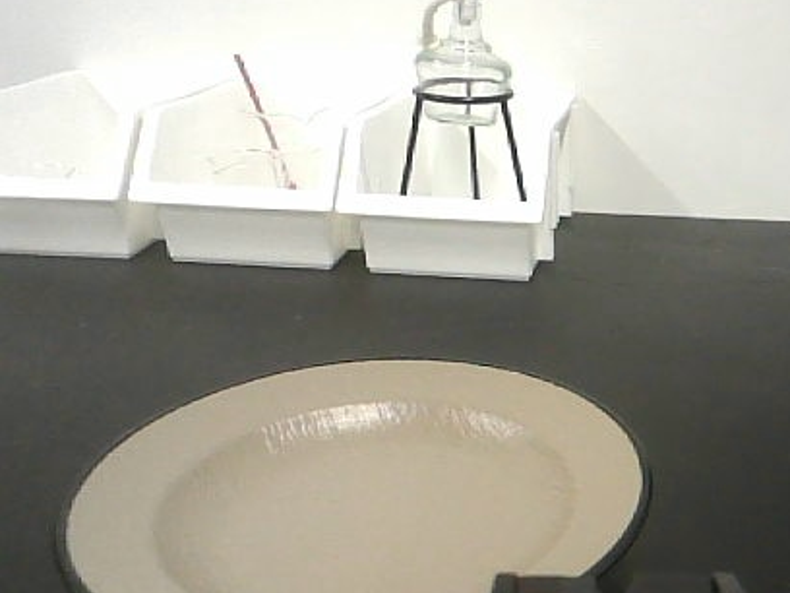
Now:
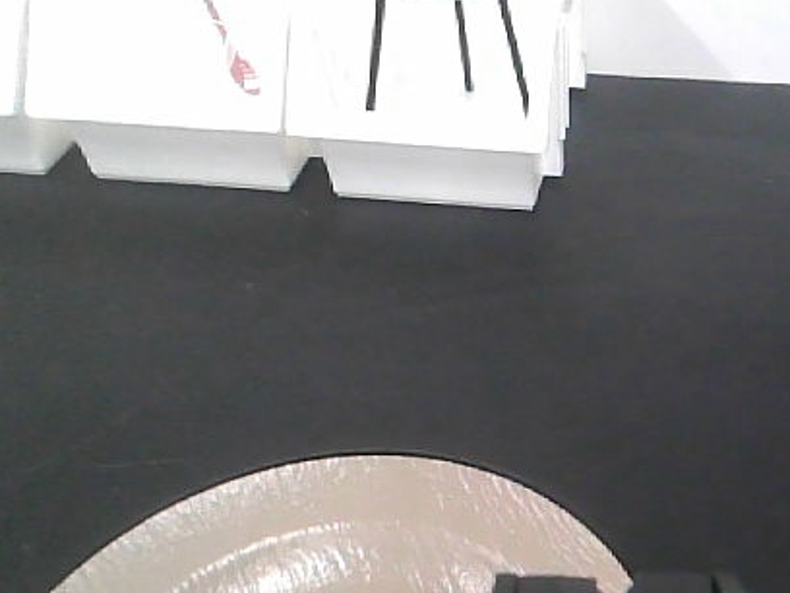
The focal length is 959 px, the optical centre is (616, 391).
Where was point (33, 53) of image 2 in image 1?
[140, 156]
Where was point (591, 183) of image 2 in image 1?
[576, 266]
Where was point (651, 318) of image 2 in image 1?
[625, 338]
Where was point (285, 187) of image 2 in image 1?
[328, 265]
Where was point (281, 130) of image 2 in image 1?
[332, 209]
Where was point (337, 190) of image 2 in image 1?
[371, 268]
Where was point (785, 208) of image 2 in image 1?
[733, 282]
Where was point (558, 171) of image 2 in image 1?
[550, 256]
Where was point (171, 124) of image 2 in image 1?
[244, 207]
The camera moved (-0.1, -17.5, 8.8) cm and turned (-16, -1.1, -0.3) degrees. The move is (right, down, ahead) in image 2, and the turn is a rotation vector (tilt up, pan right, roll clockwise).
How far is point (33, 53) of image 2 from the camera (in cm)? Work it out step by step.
In image 1: (140, 156)
Lens distortion: small
Without the rotation = (140, 156) rotated by (16, 1.1, 0.3) degrees = (110, -156)
Shift in y = -156 - 53 = -209 px
Pixels from centre = -156 - 391 = -547 px
Depth = (focal length · move down - pixels from centre · move ahead) / shift = (959 · (-17.5) - (-547) · 8.8) / (-209) = (-16782.5 - (-4813.6)) / (-209) = -11968.9 / (-209) = 57.3 cm
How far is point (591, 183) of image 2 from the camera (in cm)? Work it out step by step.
In image 1: (576, 266)
Lens distortion: small
Without the rotation = (576, 266) rotated by (16, 1.1, 0.3) degrees = (594, -25)
Shift in y = -25 - 183 = -208 px
Pixels from centre = -25 - 391 = -416 px
Depth = (focal length · move down - pixels from centre · move ahead) / shift = (959 · (-17.5) - (-416) · 8.8) / (-208) = (-16782.5 - (-3660.8)) / (-208) = -13121.7 / (-208) = 63.1 cm
